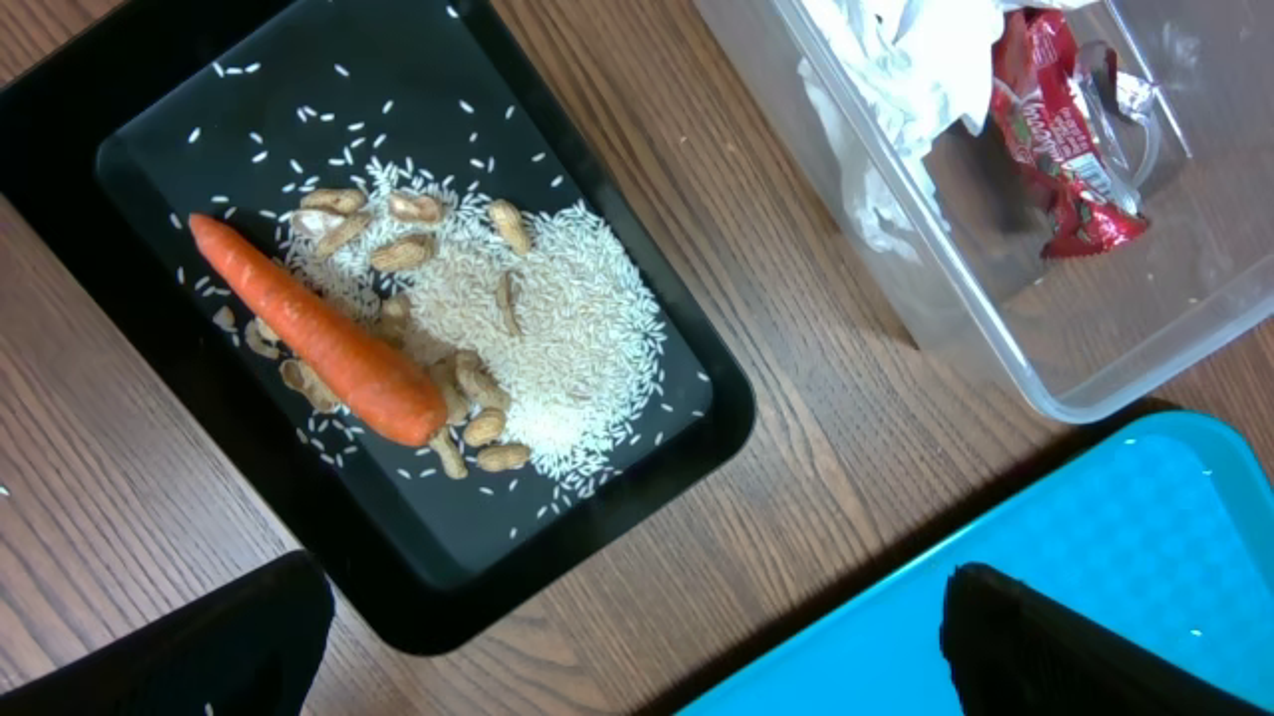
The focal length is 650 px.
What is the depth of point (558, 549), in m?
0.295
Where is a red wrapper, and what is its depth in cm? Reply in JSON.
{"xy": [1089, 199], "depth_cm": 24.3}
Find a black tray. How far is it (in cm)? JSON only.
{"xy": [156, 42], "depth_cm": 25.1}
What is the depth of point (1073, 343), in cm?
30.7
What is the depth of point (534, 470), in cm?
30.1
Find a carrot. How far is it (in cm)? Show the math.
Location: (369, 374)
Edges: (196, 238), (435, 430)
Size in pixels = sqrt((435 - 196)^2 + (430 - 238)^2) = 307 px
Physical size ≈ 12.8 cm
Depth = focal length * physical size / size in pixels = 650 * 12.8 / 307 = 27.1 cm
